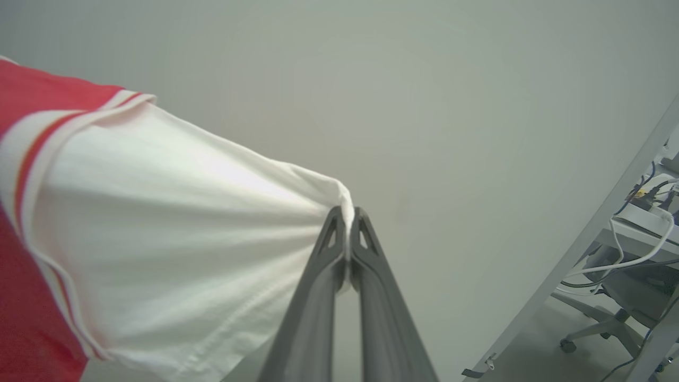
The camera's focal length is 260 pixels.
When the office chair located at (620, 296) and the surface at (193, 47) are compared by camera distance, the farther is the office chair located at (620, 296).
From where the picture was taken, the surface at (470, 364) is about 47.9 centimeters away.
Of the surface at (468, 243) and the surface at (72, 180), the camera is farther from the surface at (468, 243).
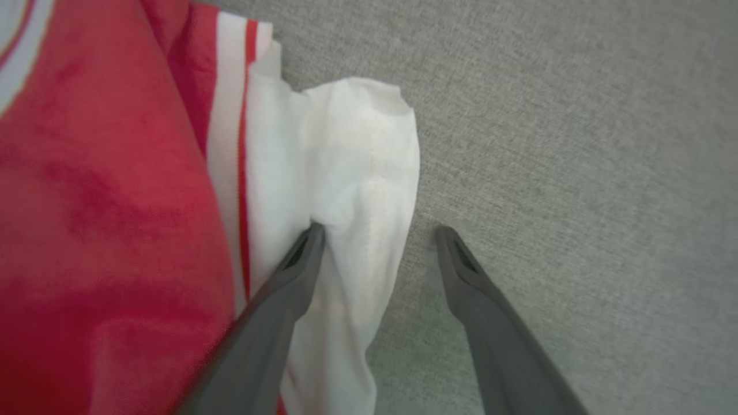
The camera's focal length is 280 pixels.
From where the picture was taken, the surface at (468, 295) is about 7.8 centimeters away.
